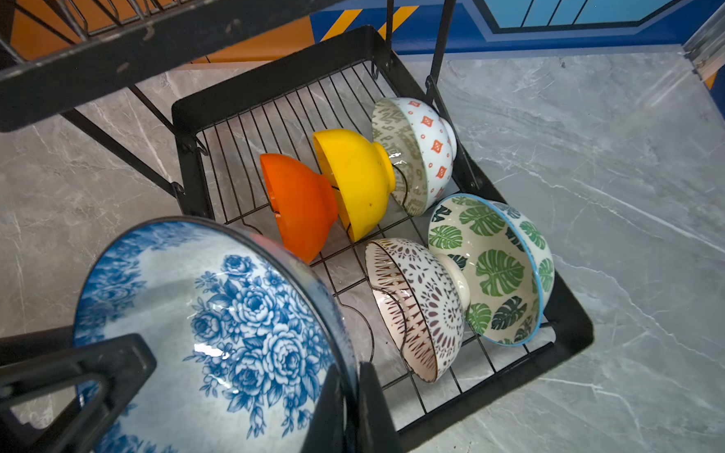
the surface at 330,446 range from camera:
6cm
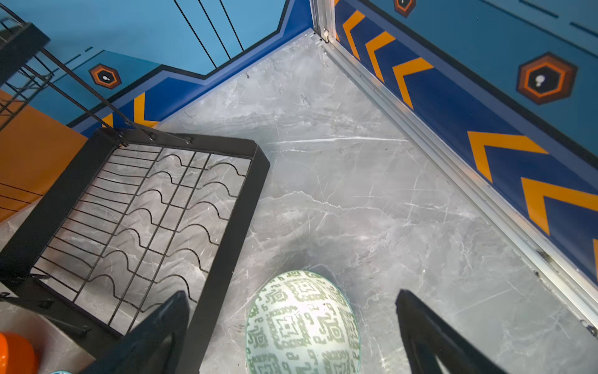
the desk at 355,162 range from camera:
33cm
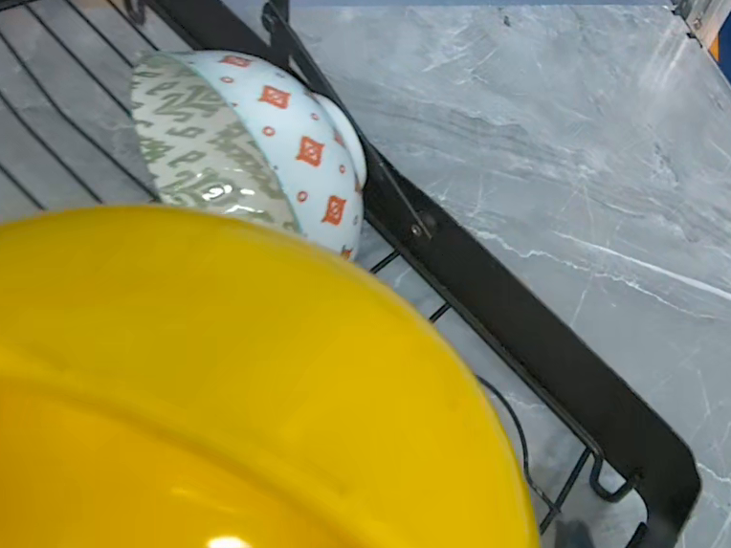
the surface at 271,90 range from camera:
24cm
